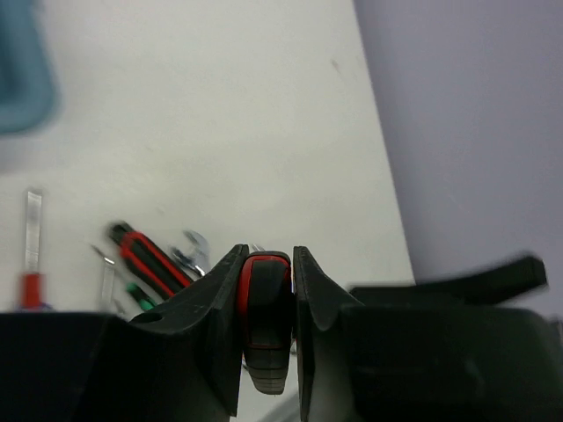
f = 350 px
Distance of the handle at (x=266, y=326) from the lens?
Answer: 0.118 m
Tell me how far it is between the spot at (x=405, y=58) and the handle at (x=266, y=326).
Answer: 0.661 m
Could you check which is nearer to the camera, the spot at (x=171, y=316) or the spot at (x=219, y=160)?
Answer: the spot at (x=171, y=316)
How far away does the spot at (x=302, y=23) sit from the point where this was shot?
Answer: 0.534 m
